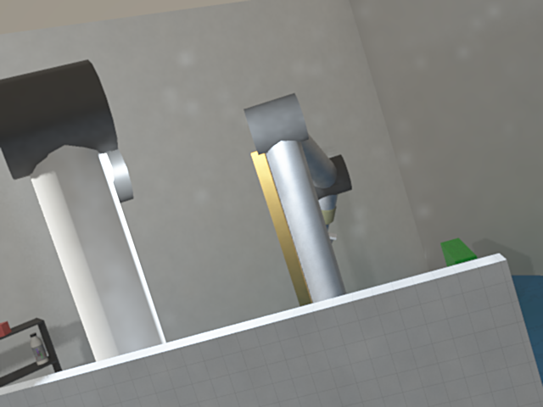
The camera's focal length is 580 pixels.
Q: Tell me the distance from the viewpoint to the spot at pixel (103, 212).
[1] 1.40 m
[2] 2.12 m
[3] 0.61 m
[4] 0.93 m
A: 3
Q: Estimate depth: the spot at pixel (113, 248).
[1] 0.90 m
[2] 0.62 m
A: 2
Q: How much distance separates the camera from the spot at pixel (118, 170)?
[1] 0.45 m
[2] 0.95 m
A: 2
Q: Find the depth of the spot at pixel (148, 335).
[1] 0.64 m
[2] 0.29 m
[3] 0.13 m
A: 1
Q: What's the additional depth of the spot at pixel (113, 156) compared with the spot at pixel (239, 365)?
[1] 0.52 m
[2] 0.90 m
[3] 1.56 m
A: 1
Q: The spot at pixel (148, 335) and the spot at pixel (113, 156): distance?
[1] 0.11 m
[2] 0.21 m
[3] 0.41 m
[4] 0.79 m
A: 3
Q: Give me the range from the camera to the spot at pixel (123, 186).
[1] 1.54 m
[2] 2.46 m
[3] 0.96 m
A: 3
